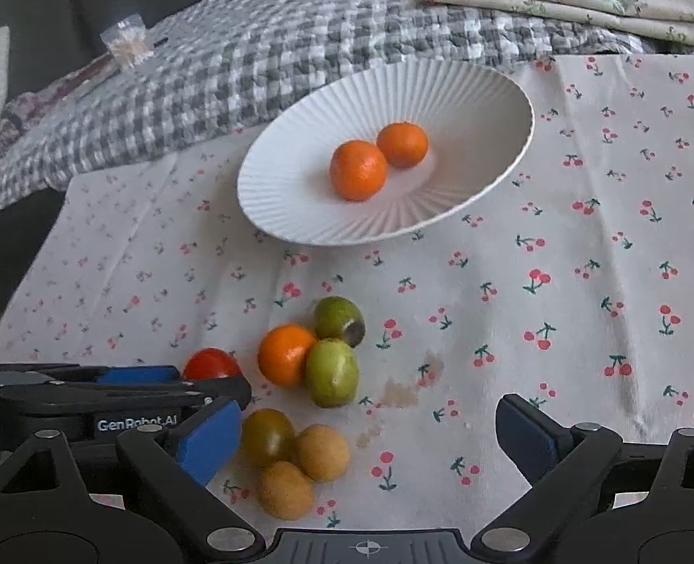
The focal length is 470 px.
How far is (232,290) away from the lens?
317 mm

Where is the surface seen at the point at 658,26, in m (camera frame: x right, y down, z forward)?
(0.272, -0.229, 0.302)

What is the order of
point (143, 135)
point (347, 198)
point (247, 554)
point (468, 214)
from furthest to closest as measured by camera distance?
point (143, 135)
point (347, 198)
point (468, 214)
point (247, 554)

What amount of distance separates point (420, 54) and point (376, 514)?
0.37 metres

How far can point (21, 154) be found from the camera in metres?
0.64

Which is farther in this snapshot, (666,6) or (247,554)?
(666,6)

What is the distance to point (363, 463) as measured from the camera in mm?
213

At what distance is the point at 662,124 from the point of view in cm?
27.5

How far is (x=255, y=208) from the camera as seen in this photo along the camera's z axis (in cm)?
30.5

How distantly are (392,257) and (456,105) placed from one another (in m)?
0.14

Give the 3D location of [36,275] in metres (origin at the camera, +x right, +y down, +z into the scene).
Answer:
(-0.361, -0.009, 0.458)

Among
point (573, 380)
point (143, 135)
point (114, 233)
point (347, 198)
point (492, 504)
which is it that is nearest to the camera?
point (492, 504)

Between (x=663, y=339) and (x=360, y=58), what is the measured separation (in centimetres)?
35.5

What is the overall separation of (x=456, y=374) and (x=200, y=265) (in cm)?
22.2

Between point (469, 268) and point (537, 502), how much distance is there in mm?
208

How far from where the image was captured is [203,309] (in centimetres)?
31.9

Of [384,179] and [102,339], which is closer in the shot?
[384,179]

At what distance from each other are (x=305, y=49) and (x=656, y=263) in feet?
1.22

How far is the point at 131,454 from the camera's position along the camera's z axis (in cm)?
7.8

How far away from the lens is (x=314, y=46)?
42.8 centimetres

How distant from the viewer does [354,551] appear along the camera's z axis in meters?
0.06

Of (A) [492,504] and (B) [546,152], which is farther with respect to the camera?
(B) [546,152]

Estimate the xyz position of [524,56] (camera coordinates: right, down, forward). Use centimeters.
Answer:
(15.2, -19.7, 35.2)
